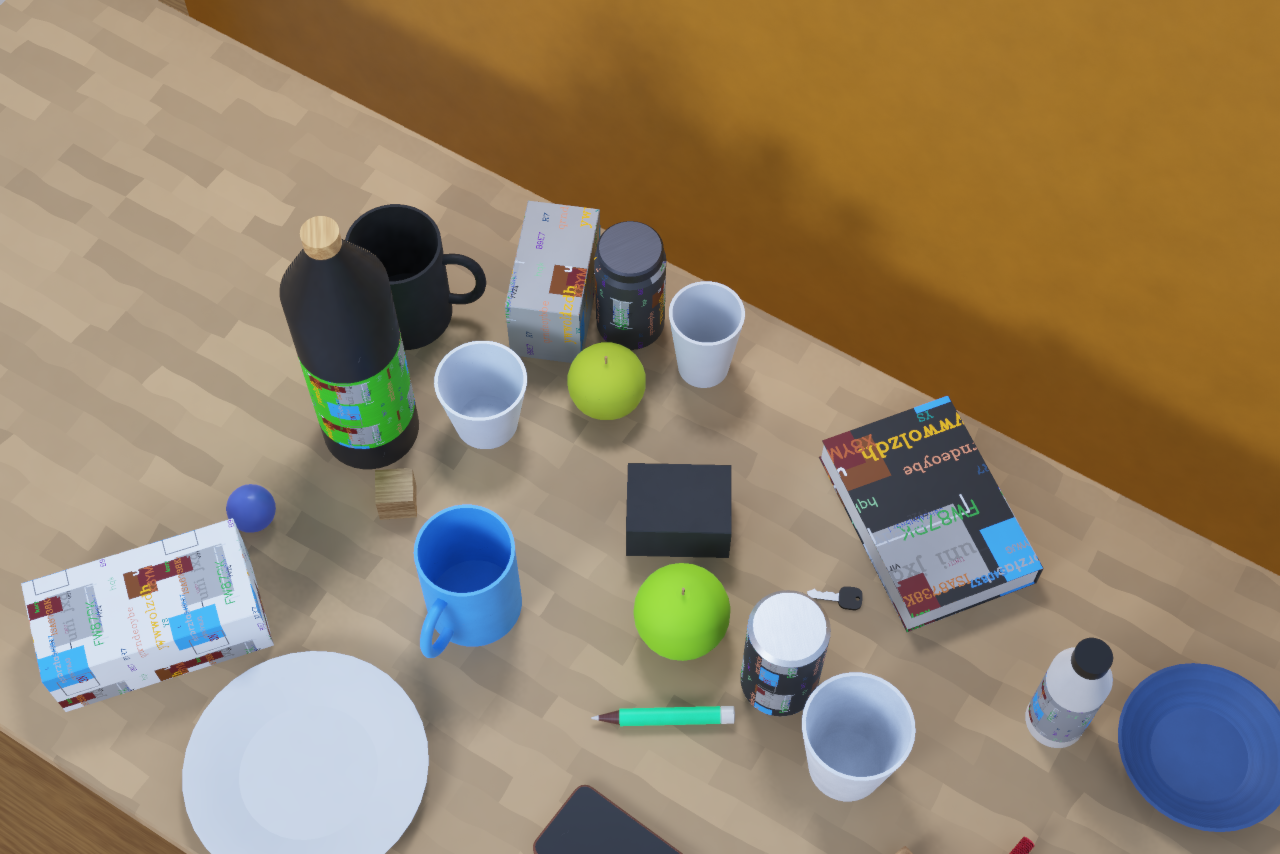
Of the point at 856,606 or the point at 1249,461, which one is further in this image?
the point at 1249,461

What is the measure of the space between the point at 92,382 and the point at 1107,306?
0.948 meters

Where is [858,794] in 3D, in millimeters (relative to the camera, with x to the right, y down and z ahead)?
(176, 297, 1460)

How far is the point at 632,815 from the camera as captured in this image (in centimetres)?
148.3

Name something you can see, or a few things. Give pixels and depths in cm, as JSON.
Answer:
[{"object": "block", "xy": [395, 493], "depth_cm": 158.7}]

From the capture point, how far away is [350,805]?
148.3 centimetres

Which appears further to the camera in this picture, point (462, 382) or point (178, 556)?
point (462, 382)

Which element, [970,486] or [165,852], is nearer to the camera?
[970,486]

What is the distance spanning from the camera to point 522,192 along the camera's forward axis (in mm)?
1784

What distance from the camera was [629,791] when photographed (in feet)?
4.899

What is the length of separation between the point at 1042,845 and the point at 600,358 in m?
0.561

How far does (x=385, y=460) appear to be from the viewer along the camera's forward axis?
1.628m

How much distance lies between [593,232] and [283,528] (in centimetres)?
38.7

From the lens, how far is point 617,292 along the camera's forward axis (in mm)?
1607

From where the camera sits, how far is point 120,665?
1.485m

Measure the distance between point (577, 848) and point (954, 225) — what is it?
687mm

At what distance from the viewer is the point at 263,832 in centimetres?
147.0

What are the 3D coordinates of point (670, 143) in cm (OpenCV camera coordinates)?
(3.2, -29.4, 187.6)
